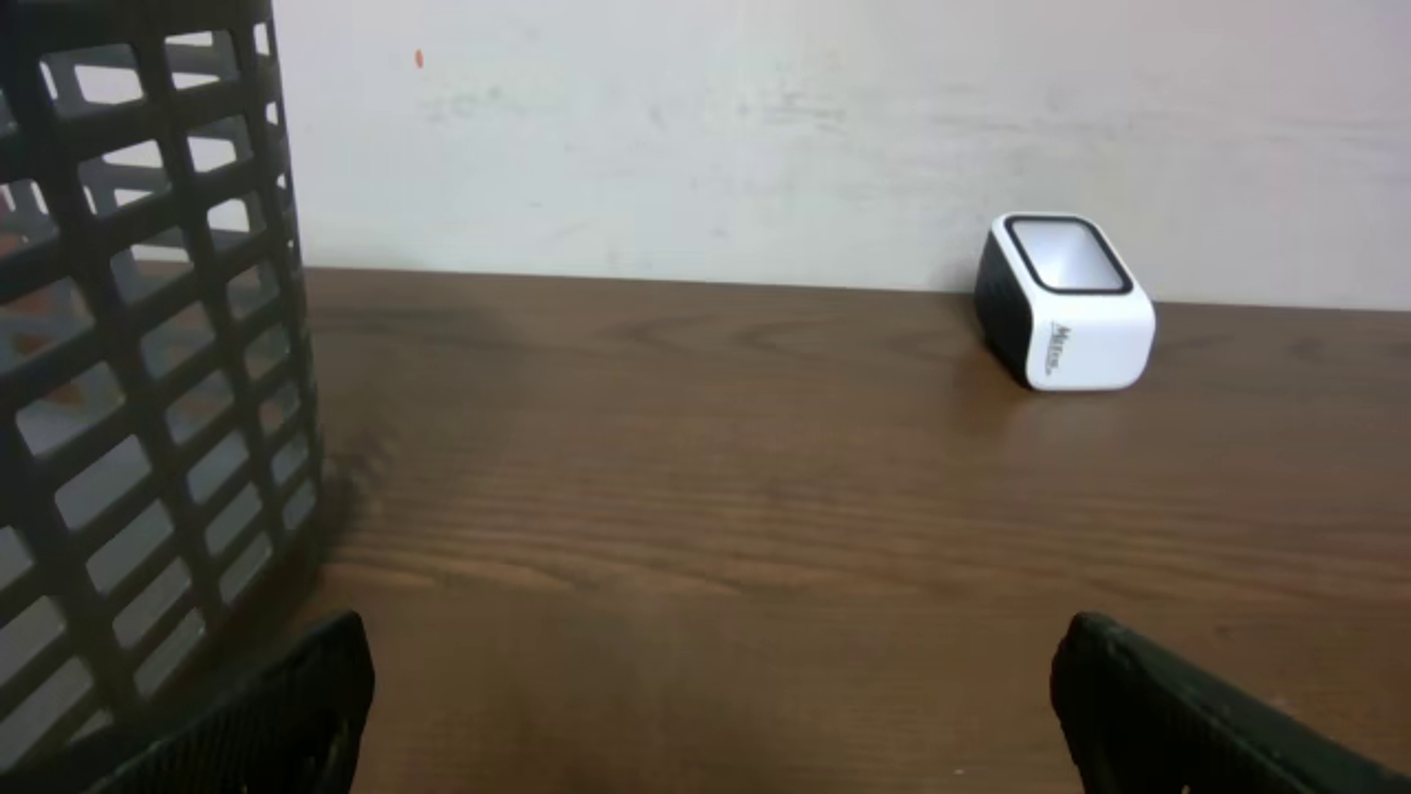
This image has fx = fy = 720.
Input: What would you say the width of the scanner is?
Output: A grasp on the scanner requires a jaw opening of about 0.114 metres.
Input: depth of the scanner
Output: The scanner has a depth from the camera of 0.452 metres.
